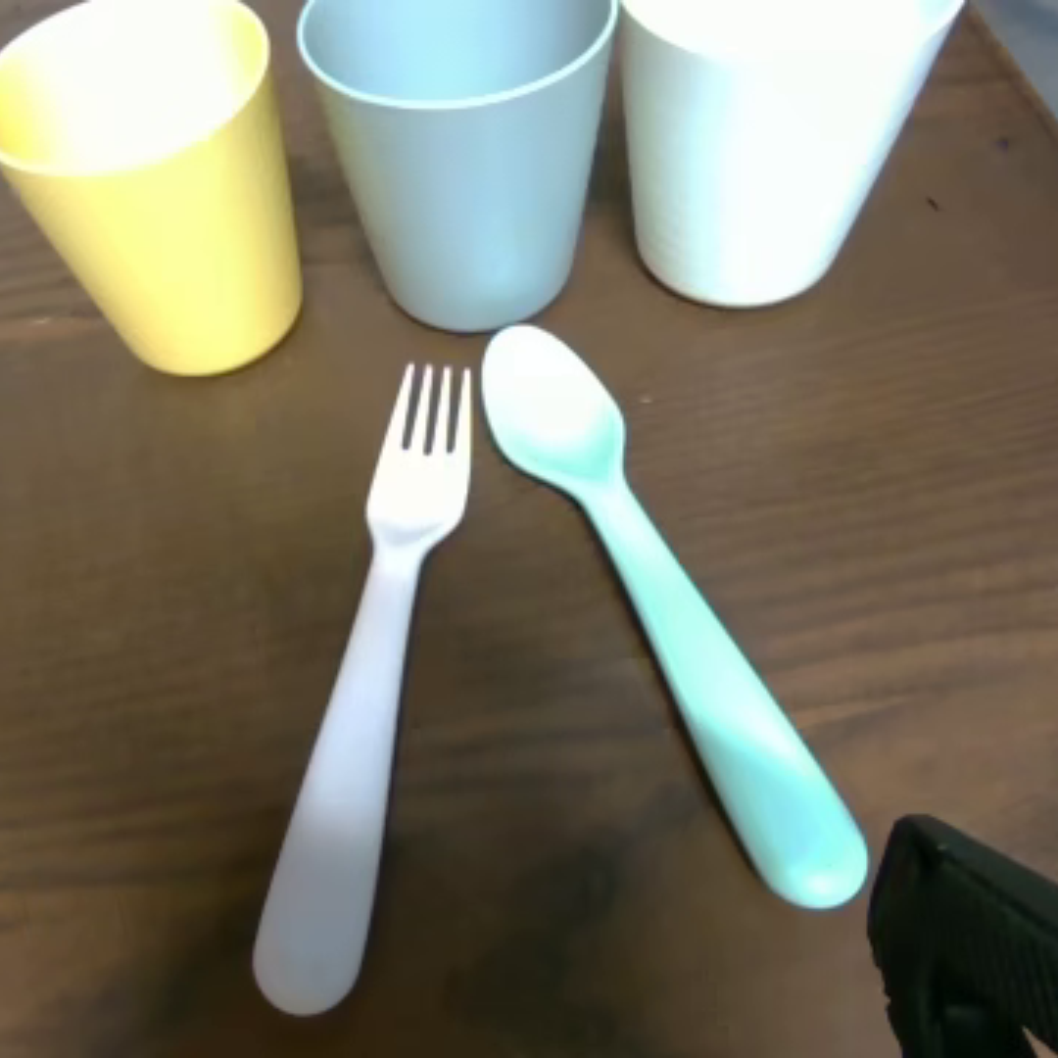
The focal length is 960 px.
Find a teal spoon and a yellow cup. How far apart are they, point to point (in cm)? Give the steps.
Teal spoon: at (556, 421), depth ≈ 25.3 cm
Yellow cup: at (124, 119), depth ≈ 26.8 cm
Offset across the image ≈ 14.8 cm
Depth offset = 26.8 − 25.3 = 1.5 cm
Straight-line distance = √(offset across the image² + depth offset²) = √(14.8² + 1.5²) = 14.9 cm
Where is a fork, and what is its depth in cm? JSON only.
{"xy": [315, 921], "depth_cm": 19.5}
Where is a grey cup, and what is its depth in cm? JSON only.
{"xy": [471, 151], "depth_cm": 22.1}
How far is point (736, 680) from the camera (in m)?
0.20
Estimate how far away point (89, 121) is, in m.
0.26
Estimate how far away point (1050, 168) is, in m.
0.29
